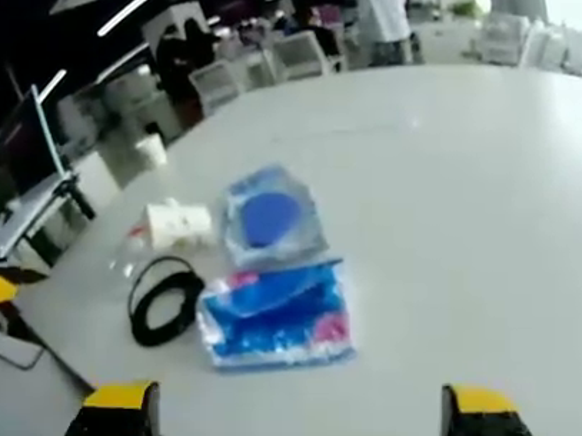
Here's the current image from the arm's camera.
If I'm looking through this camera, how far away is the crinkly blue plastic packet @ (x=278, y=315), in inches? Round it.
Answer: 10 inches.
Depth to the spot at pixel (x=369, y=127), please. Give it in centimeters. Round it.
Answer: 57 centimeters.
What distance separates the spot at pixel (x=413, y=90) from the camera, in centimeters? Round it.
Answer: 70 centimeters.
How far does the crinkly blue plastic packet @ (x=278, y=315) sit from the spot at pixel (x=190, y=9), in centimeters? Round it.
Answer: 543 centimeters.
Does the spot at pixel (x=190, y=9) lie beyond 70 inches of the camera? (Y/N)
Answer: Y.
